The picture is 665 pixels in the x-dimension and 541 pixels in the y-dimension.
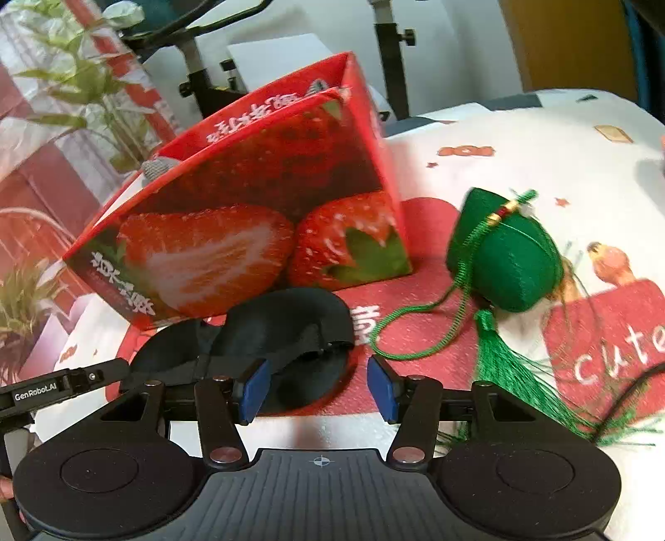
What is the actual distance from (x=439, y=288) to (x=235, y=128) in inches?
12.62

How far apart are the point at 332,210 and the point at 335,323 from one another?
64 mm

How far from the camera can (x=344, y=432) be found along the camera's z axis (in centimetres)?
15.5

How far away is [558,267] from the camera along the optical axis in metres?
0.123

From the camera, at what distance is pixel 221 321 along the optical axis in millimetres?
263

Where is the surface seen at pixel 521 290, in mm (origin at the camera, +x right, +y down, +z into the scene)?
(92, -1, 118)

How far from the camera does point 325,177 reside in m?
0.157

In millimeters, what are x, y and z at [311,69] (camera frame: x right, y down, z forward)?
(-6, -250, 286)

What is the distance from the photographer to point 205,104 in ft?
2.730

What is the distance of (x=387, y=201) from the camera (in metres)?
0.165

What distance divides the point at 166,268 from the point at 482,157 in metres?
0.306

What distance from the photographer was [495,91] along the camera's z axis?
2.137ft

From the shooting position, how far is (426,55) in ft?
2.714

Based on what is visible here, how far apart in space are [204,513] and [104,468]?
0.024 meters

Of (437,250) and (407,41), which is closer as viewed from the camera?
(437,250)

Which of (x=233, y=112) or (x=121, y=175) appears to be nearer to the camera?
(x=233, y=112)

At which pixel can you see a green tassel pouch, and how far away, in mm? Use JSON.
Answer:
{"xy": [507, 258], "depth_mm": 121}

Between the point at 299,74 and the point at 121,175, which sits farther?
the point at 121,175
